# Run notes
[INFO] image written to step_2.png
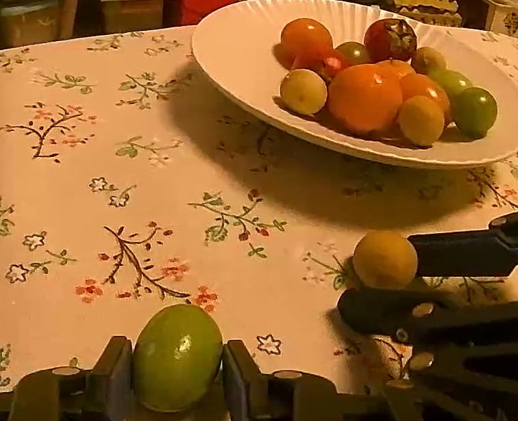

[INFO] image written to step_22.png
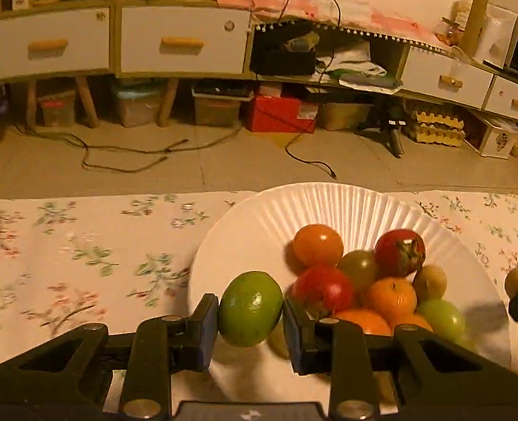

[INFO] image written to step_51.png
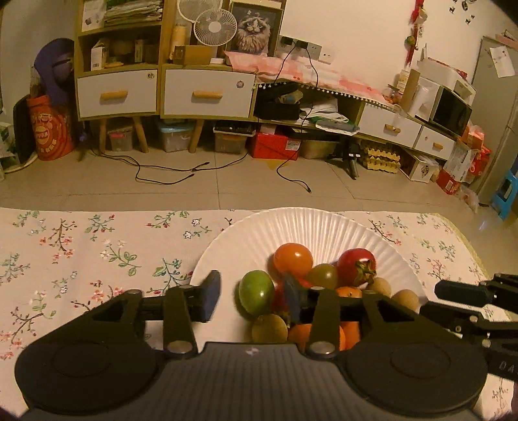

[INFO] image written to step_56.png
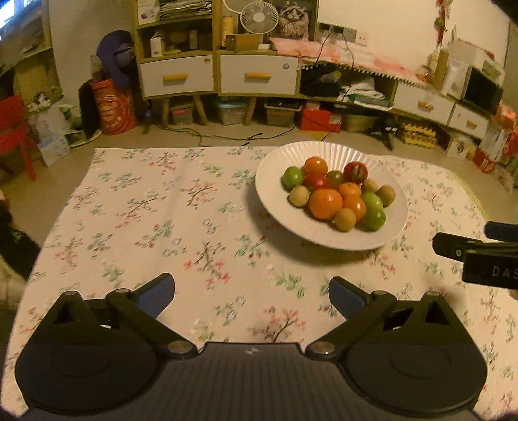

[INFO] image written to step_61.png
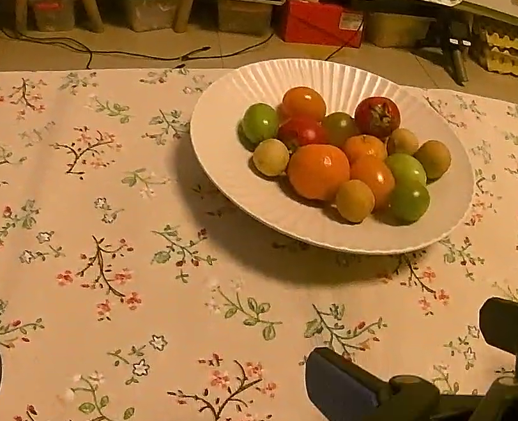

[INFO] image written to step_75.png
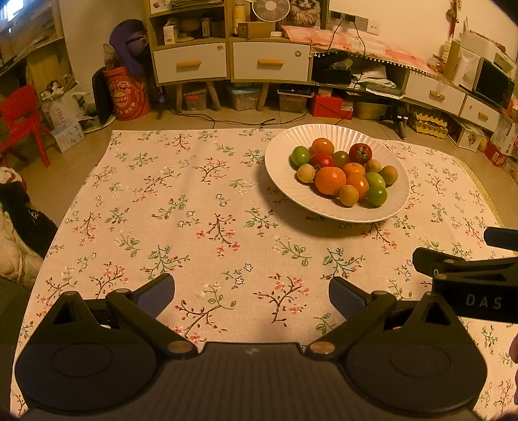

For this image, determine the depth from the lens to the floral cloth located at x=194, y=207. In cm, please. 31.2
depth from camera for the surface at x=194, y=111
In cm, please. 122.2
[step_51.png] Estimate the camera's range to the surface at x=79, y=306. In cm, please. 16.2
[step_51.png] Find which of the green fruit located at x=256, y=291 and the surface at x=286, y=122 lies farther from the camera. surface at x=286, y=122
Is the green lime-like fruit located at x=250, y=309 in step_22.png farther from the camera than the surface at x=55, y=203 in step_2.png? no
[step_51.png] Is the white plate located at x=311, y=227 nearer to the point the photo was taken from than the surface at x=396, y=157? yes
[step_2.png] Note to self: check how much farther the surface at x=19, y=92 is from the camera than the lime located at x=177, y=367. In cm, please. 14.9
